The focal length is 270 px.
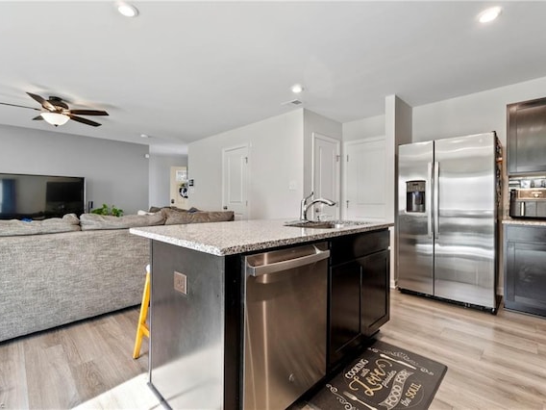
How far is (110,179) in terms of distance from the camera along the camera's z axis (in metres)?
6.53

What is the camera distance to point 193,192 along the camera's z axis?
646cm

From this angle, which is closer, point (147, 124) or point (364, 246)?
point (364, 246)

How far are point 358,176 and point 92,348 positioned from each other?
4.04 metres

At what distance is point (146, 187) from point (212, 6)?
5.95 metres

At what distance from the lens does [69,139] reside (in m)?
5.94

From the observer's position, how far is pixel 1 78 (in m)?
3.14

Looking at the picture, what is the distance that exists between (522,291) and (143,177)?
7.41m

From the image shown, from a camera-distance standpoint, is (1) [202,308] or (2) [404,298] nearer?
(1) [202,308]

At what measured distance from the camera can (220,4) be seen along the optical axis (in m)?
1.91

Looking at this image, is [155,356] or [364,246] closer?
[155,356]

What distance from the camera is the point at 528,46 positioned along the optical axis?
236 centimetres

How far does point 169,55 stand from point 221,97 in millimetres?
1107

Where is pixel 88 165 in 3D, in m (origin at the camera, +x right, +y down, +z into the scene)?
(-4.10, -0.89, 6.19)

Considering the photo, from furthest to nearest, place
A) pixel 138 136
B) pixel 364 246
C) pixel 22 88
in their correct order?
pixel 138 136 → pixel 22 88 → pixel 364 246

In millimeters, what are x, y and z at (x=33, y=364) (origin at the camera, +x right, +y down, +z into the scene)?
(-1623, 1077, 1889)

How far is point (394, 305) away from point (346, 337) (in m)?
1.47

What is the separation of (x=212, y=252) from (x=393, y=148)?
311cm

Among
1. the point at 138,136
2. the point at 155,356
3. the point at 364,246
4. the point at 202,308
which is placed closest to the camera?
the point at 202,308

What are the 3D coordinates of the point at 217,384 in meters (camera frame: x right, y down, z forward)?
(-0.24, 0.77, 1.17)

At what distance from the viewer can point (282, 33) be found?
2.22 metres

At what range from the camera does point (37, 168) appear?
18.4ft

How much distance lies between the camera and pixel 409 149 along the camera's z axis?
325cm
